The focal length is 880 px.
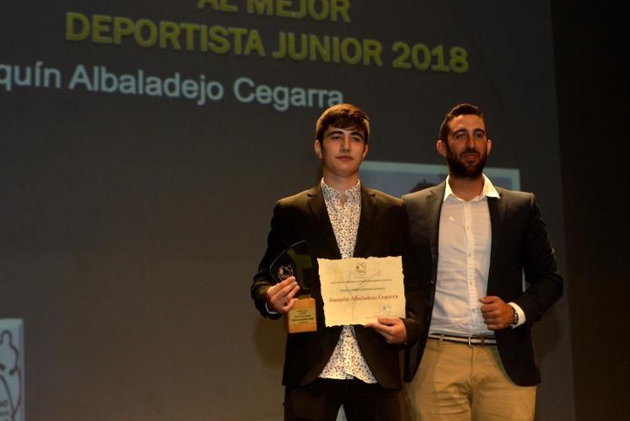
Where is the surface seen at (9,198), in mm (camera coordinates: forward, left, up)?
(3684, 1293, 53)

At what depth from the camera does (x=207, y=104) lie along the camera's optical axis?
4016 millimetres

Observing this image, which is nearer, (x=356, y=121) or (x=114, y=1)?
(x=356, y=121)

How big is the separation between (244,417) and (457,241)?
1.52m

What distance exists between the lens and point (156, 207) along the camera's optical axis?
12.7ft

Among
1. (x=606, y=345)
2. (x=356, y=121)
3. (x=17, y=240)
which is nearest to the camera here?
(x=356, y=121)

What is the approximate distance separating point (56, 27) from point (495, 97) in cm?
213

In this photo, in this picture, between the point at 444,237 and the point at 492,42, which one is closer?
the point at 444,237

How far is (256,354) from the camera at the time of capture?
154 inches

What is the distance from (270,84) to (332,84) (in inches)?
11.8

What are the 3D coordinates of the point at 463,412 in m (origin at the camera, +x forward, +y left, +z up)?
(2.74, -0.46, -0.62)

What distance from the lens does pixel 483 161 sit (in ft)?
9.45

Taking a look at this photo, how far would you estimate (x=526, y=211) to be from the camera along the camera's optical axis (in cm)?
285

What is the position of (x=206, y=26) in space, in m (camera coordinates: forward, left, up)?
(4.05, 0.50, 0.85)

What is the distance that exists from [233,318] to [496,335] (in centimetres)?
147

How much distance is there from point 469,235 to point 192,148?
5.22 feet

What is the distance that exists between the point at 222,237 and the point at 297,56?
94 centimetres

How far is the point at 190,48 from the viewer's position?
4.02 metres

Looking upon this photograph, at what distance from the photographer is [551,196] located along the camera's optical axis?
444cm

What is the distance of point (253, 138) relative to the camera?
4058mm

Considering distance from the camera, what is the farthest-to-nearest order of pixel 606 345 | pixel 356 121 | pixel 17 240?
pixel 606 345 → pixel 17 240 → pixel 356 121

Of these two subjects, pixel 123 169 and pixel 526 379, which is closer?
pixel 526 379

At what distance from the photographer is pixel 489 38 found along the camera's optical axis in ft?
14.7
